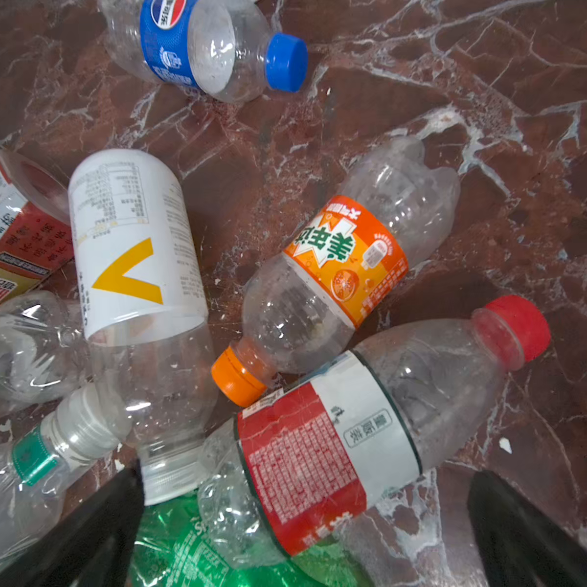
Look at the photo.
**In which horizontal direction in the image should the gripper be moved to increase its clearance from the red-label bottle at <332, 446>?**
Left.

**Horizontally in the image, is the crushed green bottle at <200, 554> on the left or the right of the red-label bottle at <332, 446>?**
Left.

**is the red-label bottle at <332, 446> down or up from the crushed green bottle at <200, 554> in the photo? one word answer**
Up.

